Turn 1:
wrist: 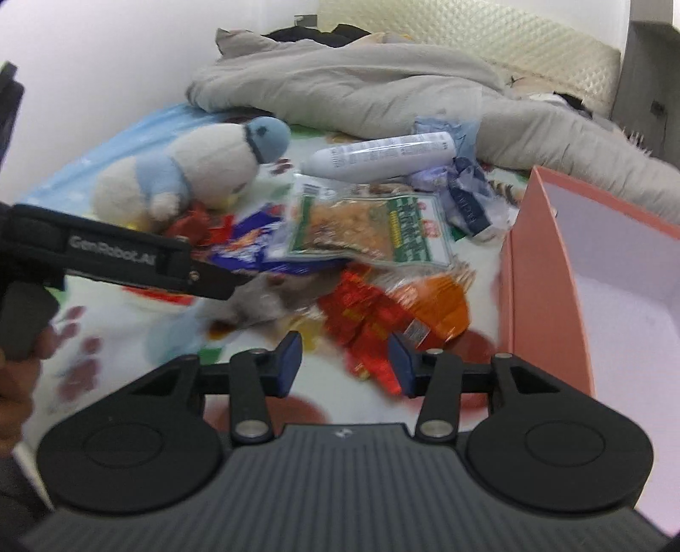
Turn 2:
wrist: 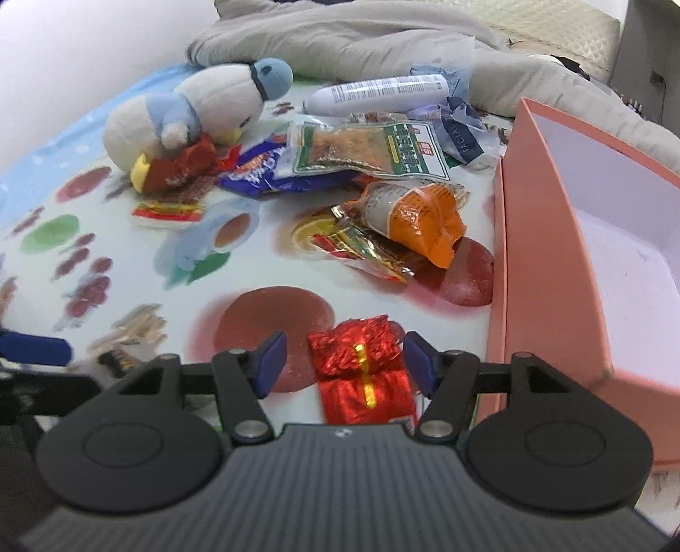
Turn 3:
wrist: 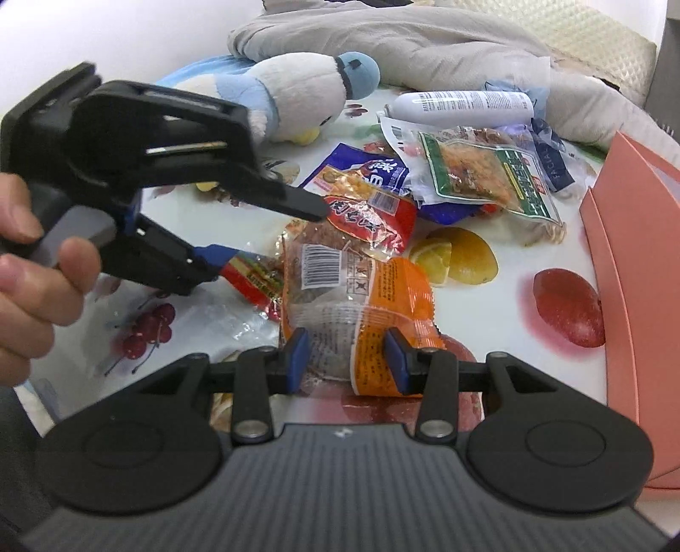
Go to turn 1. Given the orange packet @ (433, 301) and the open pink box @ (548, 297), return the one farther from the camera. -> The orange packet, by depth.
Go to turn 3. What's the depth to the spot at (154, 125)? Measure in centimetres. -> Its depth is about 10.4 cm.
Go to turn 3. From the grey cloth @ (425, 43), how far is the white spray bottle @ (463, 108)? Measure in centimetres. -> That's roughly 29.6 cm.
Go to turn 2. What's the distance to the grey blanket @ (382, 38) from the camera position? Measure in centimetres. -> 55.1 cm.
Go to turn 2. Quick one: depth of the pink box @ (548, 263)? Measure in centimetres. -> That's 13.9 cm.
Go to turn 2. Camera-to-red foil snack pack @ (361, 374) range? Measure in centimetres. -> Approximately 17.9 cm.
